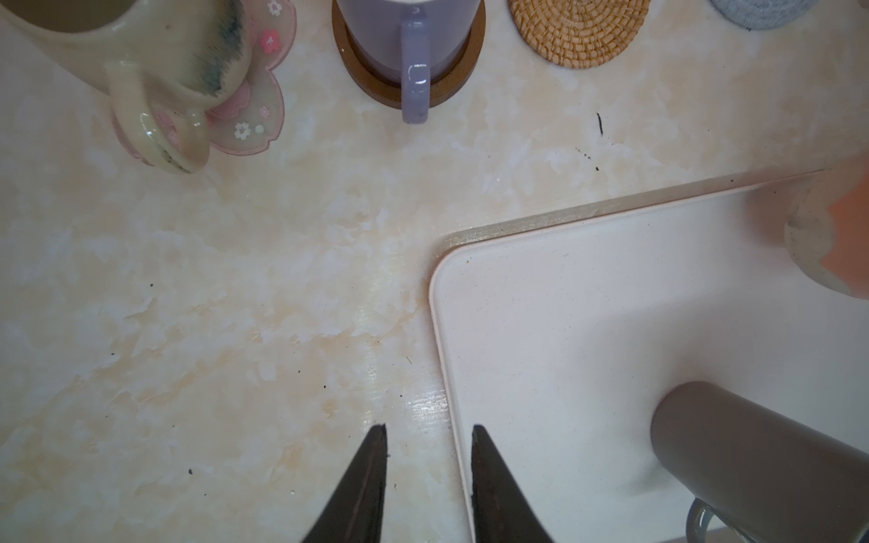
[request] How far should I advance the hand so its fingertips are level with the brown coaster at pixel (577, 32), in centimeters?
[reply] Approx. 21.3 cm.
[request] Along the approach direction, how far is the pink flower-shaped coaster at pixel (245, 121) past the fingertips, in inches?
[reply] Approx. 7.3 in.
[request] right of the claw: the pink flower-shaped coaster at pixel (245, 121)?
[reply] No.
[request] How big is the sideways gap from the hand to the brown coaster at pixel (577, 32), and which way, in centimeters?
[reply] Right: 11.6 cm.
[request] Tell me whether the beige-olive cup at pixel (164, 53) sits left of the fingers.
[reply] Yes.
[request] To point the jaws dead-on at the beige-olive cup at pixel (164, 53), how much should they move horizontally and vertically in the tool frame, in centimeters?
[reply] Left: 12.8 cm, then up: 10.8 cm.
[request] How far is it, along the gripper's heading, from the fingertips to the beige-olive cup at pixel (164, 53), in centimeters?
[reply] Approx. 11.8 cm.
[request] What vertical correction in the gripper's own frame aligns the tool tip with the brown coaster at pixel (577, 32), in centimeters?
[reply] Up: 13.2 cm.
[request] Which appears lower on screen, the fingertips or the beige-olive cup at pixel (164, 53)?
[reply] The fingertips.
